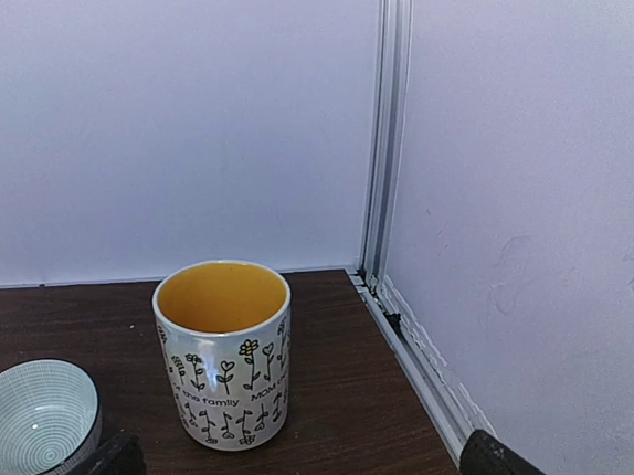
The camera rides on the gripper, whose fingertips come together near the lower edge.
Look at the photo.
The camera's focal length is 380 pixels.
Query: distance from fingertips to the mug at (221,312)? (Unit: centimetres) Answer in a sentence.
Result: The straight-line distance between the gripper tips and the mug at (221,312) is 19.1 cm.
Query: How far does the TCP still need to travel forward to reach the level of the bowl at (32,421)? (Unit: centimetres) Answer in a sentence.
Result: Projected onto the approach axis, the distance from the fingertips to the bowl at (32,421) comes to 9.3 cm.
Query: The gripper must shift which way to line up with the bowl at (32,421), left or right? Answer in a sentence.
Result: The bowl at (32,421) is positioned to the gripper's left.
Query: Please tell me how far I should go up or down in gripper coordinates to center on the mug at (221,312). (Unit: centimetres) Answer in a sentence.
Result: The gripper's vertical error to the mug at (221,312), expressed in its own frame, is 5.9 cm down.
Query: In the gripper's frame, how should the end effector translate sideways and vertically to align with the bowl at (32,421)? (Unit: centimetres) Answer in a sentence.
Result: In the tool frame, pointing the fingers straight at the bowl at (32,421) calls for a shift of 20.9 cm left and 12.1 cm down.
